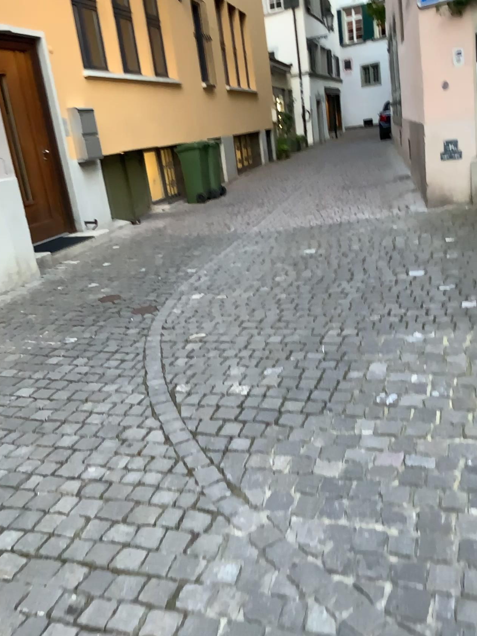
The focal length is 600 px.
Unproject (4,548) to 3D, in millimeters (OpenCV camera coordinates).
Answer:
(-805, 795, 2088)

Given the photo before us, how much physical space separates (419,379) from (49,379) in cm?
205

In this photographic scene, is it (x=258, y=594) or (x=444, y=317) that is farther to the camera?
(x=444, y=317)

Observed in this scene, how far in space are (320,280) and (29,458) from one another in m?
2.68

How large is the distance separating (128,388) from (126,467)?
2.62ft

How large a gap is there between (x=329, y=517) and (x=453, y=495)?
17.2 inches

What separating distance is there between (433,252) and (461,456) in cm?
288

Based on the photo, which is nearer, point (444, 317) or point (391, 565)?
point (391, 565)

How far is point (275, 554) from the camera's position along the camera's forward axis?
193 cm

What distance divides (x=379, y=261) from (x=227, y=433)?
8.84 ft

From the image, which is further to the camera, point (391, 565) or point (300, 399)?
point (300, 399)

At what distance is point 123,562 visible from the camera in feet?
6.45

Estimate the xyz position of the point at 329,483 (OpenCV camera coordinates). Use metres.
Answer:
(0.34, 0.61, 2.24)

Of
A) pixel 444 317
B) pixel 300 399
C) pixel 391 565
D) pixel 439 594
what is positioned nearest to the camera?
pixel 439 594

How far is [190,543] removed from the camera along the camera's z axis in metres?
2.03

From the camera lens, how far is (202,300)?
15.0ft

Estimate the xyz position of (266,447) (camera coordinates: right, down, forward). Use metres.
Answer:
(0.12, 0.54, 2.54)

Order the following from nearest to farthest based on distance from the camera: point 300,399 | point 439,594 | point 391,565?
point 439,594 → point 391,565 → point 300,399

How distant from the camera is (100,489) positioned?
2377 millimetres

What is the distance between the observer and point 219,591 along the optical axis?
71.3 inches

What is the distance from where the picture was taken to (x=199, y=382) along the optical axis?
3.22 m

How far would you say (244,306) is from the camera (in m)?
4.31

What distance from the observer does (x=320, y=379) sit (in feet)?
10.0
